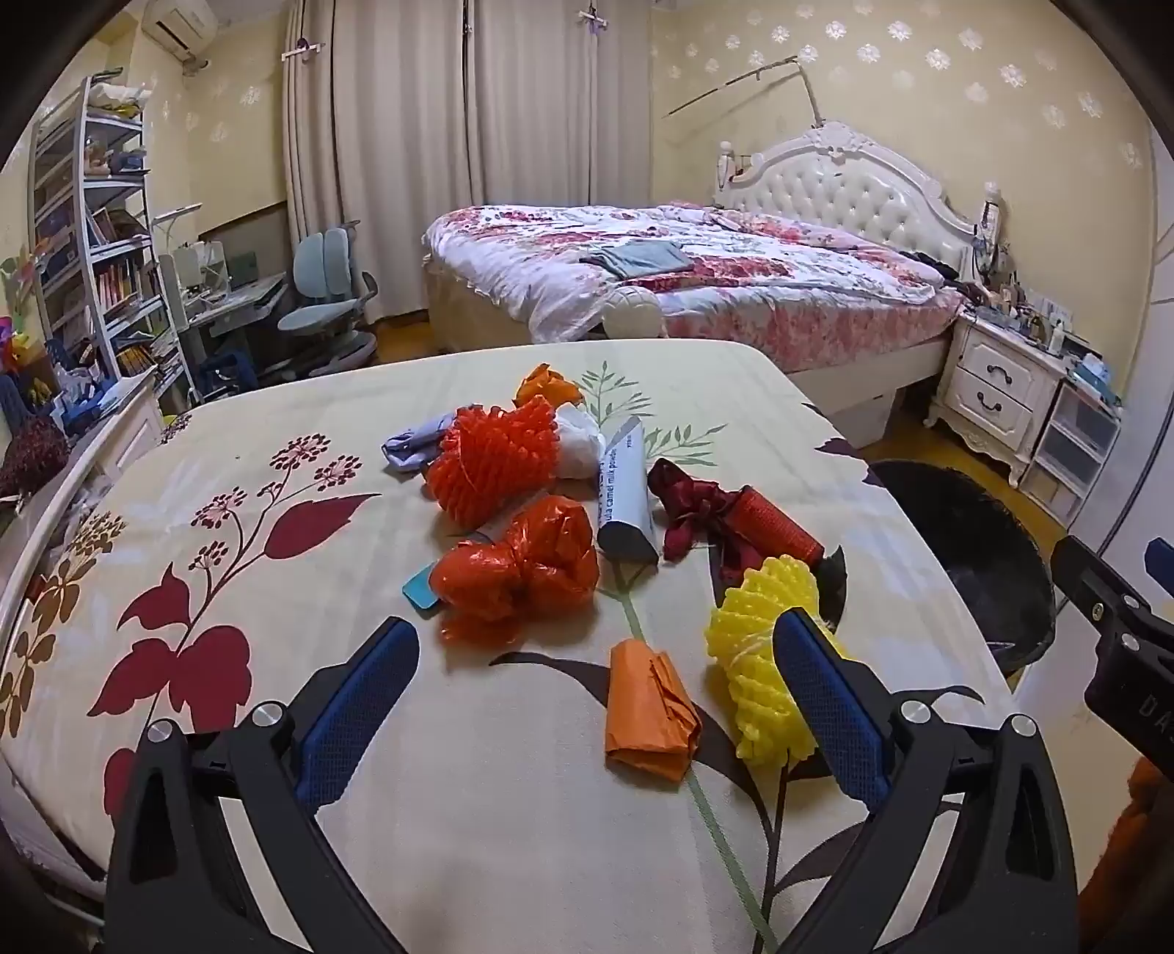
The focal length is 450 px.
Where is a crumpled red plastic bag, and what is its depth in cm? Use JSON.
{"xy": [521, 576], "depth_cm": 18.4}
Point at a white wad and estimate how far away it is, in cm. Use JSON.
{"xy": [580, 439], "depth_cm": 25.5}
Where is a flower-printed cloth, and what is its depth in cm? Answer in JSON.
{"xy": [293, 456], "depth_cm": 31.3}
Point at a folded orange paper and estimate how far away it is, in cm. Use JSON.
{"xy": [650, 715], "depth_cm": 14.5}
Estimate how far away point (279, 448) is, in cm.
32.6
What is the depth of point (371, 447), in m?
0.32
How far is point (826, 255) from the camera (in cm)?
128.3
